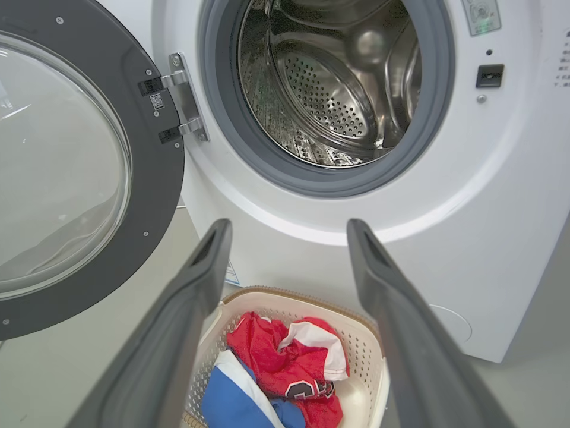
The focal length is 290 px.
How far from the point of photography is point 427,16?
0.28m

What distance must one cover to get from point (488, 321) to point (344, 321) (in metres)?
0.22

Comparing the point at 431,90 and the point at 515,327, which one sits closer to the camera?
the point at 431,90

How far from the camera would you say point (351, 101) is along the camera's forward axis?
73.7cm

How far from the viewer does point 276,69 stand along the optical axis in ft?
2.56

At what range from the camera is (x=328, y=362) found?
0.48 m

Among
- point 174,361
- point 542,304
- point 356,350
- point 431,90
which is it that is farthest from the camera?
point 542,304

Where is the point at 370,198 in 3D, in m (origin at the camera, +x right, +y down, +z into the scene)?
(0.124, -0.023, 0.429)

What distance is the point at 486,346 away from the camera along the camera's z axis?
1.551 ft

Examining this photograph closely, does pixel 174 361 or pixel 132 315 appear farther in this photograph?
pixel 132 315

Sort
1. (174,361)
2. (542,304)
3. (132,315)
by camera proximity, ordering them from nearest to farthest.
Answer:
(174,361) < (542,304) < (132,315)

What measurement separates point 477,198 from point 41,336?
1006 millimetres

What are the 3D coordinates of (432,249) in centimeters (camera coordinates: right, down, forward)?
(20.6, 5.0, 40.9)

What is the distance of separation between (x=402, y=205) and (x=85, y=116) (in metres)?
0.43

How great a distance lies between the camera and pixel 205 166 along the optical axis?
1.768 feet

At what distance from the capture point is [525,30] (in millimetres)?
252

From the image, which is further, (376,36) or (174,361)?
(376,36)

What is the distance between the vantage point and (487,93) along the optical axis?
0.966 ft

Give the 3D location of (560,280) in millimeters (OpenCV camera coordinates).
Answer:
(604, 145, 622)

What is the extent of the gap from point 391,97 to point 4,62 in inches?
27.30

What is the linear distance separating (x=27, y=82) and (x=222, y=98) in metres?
0.24

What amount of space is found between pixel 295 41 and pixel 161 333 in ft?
2.62

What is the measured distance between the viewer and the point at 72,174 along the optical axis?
365 millimetres
